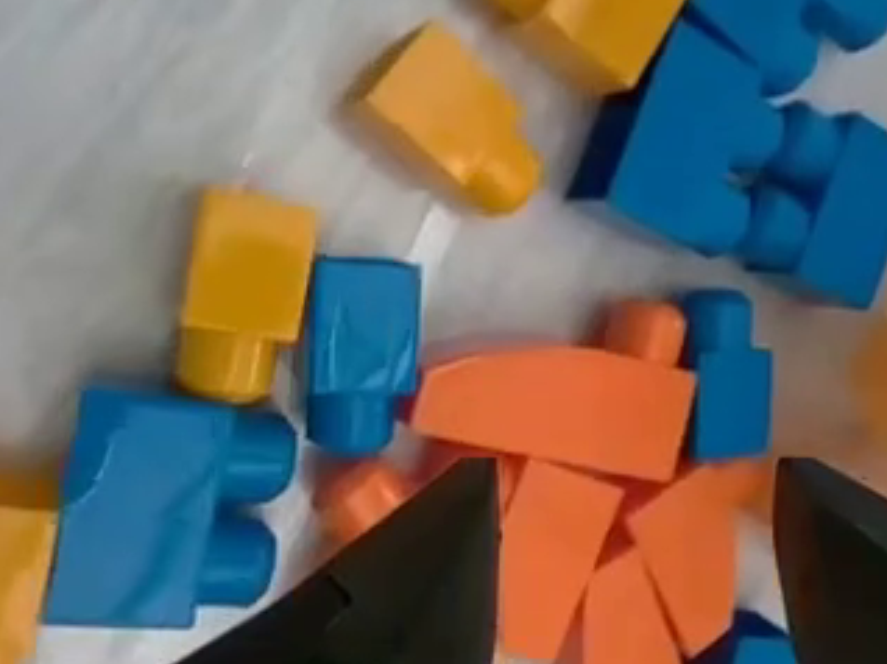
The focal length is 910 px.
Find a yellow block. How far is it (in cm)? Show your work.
Position in the image: (255, 230)
Edges: (227, 401), (262, 192)
Size in the image = √((262 - 227)² + (401 - 192)²) = 212 px
Actual size ≈ 5.8 cm
Distance = focal length × actual size / size in the image = 910 × 5.8 / 212 = 24.9 cm
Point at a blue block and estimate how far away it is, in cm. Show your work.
Position in the image: (174, 458)
Edges: (153, 626), (190, 401)
Size in the image = √((190 - 153)² + (626 - 401)²) = 228 px
Actual size ≈ 6.2 cm
Distance = focal length × actual size / size in the image = 910 × 6.2 / 228 = 24.7 cm
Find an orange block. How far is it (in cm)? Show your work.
Position in the image: (584, 408)
Edges: (540, 457), (562, 347)
Size in the image = √((562 - 540)² + (457 - 347)²) = 112 px
Actual size ≈ 3.5 cm
Distance = focal length × actual size / size in the image = 910 × 3.5 / 112 = 28.4 cm
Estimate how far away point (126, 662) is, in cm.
27.4
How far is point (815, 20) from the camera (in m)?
0.319
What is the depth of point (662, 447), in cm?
30.5
